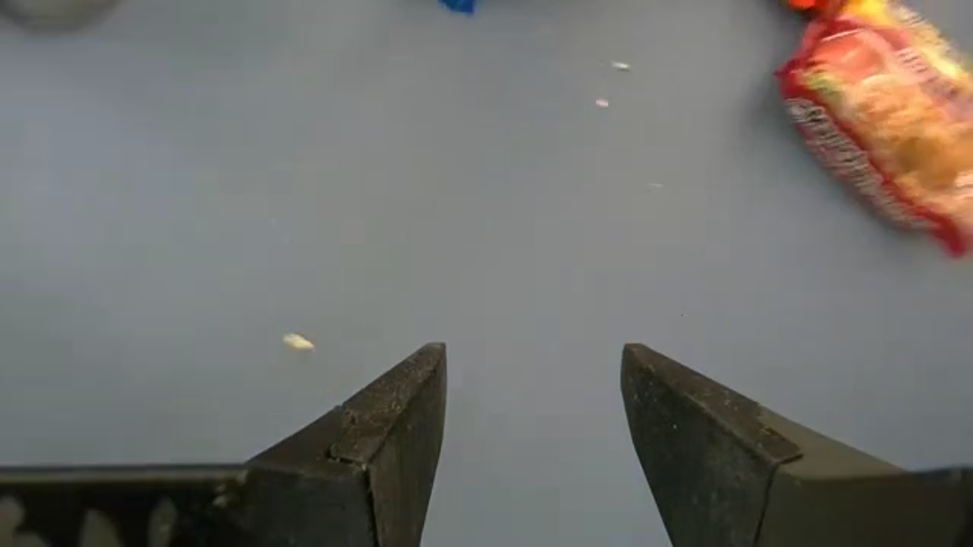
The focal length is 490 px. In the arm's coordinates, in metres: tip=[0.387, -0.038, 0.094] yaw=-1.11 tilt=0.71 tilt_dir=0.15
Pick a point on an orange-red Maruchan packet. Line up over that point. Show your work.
Orange-red Maruchan packet: at (876, 81)
Where the gripper would land: (457, 397)
Offset right in the picture ≈ 0.199 m
Offset up in the picture ≈ 0.153 m
Picture right, in the arm's axes = (cos(yaw), sin(yaw)) = (cos(-1.11), sin(-1.11)) = (0.445, -0.896)
Picture up, in the arm's axes = (-sin(yaw), cos(yaw)) = (0.896, 0.445)
Move = offset right · picture right + offset up · picture up = 0.199 · (0.445, -0.896) + 0.153 · (0.896, 0.445) = (0.226, -0.110) m
Goal = tip + move = (0.387, -0.038) + (0.226, -0.110) = (0.613, -0.148) m
Distance to move = √(0.226² + (-0.110)²) = 0.251 m
Lined up to begin with (within 0.02 m)? 0.251 ≥ 0.02, so no
